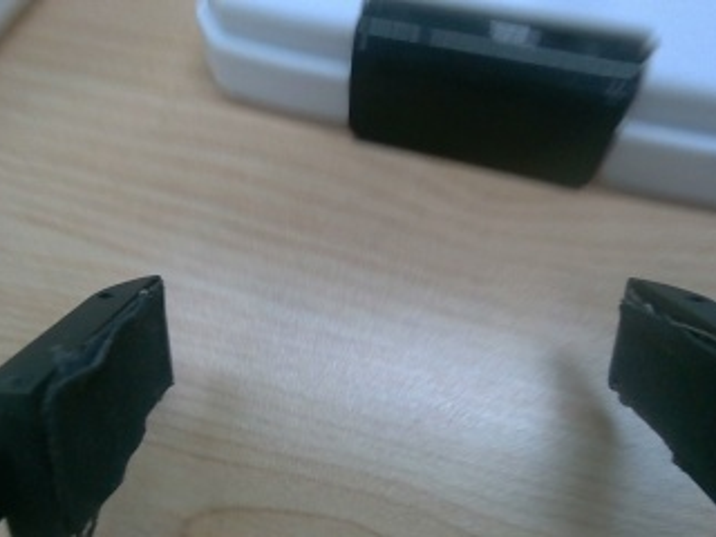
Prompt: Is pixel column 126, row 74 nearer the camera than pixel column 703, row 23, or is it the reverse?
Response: Pixel column 703, row 23.

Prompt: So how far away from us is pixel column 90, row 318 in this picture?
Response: Maybe 2.8 inches.

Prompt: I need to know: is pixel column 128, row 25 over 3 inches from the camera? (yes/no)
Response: Yes

